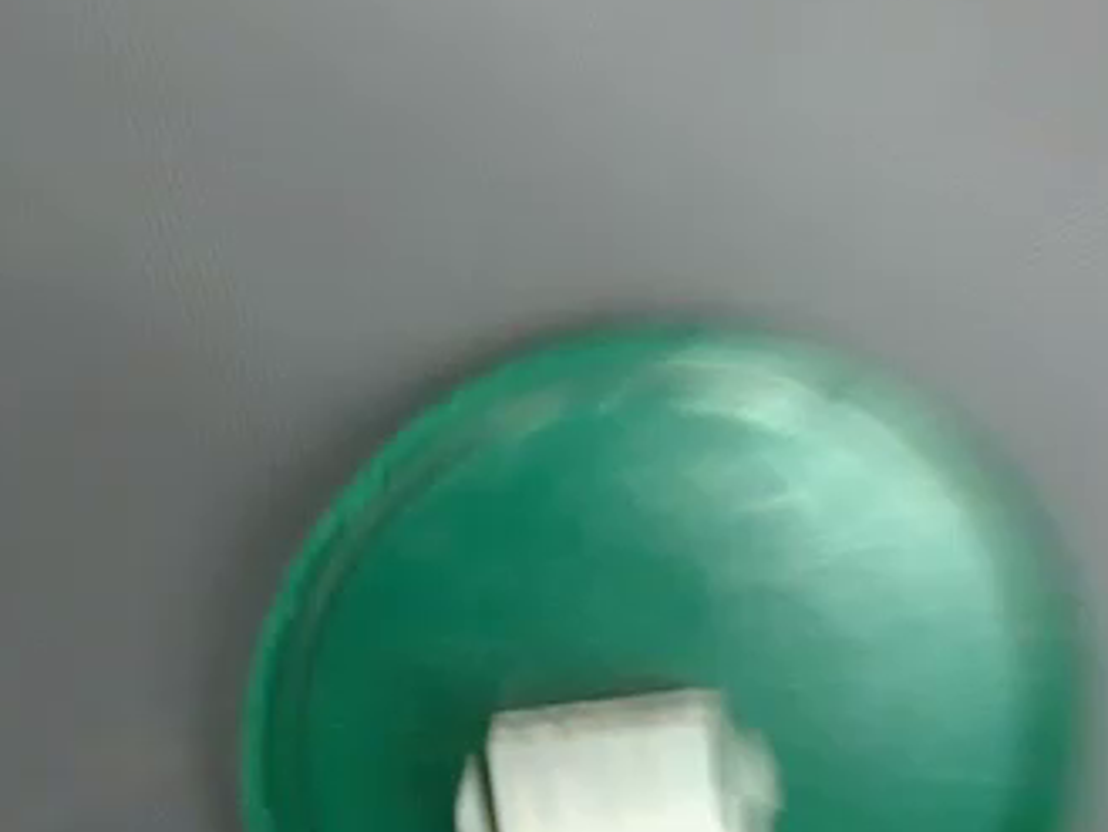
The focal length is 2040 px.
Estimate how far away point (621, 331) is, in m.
0.226
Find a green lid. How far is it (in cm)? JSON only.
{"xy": [634, 510], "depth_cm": 22.9}
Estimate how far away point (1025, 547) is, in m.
0.233
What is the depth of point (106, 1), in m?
0.216
